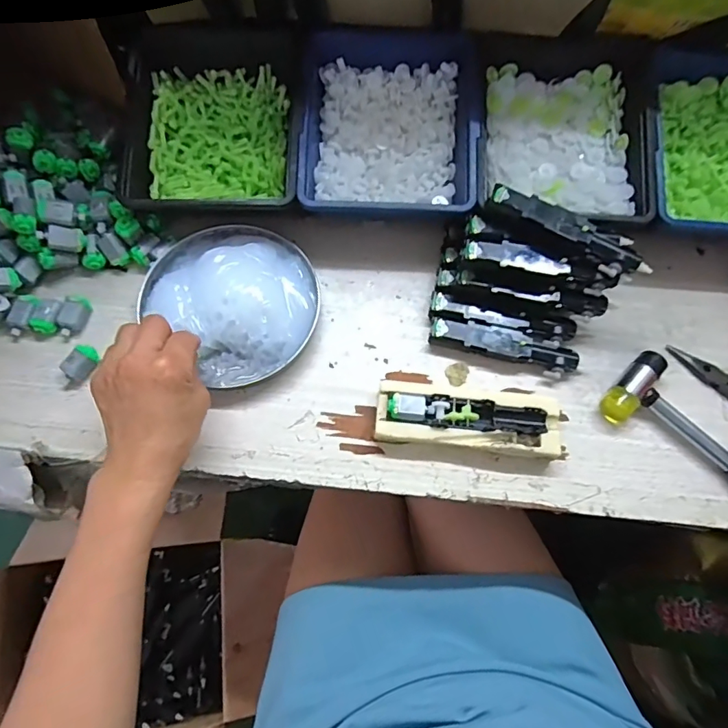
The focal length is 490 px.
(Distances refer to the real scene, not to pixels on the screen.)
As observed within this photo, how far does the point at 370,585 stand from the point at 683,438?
29.5 cm

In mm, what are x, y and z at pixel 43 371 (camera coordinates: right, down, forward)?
(-263, 6, 399)

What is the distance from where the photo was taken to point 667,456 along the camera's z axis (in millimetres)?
384

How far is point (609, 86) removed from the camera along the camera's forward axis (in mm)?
431

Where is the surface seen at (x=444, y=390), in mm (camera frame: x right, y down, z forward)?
(65, 22, 398)

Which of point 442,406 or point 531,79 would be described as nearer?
point 442,406

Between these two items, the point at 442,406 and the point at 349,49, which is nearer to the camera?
the point at 442,406

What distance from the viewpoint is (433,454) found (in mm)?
384

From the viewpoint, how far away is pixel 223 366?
401 mm

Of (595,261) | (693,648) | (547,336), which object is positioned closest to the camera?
(595,261)

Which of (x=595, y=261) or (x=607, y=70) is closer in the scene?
(x=595, y=261)

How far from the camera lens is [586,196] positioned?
416 mm

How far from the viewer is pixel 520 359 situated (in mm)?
393

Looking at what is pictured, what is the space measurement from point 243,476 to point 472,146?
1.063 ft

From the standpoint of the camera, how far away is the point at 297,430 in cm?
38.6

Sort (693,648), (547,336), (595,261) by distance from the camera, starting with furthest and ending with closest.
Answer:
(693,648)
(547,336)
(595,261)

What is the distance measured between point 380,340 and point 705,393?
27.2 centimetres

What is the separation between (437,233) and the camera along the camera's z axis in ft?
1.43

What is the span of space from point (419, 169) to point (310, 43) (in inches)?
5.71

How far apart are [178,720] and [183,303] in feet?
2.07

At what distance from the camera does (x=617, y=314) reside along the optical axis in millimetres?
422

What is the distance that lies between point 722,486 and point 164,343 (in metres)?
0.43

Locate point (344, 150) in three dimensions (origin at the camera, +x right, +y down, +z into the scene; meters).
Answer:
(-0.017, -0.188, 0.430)
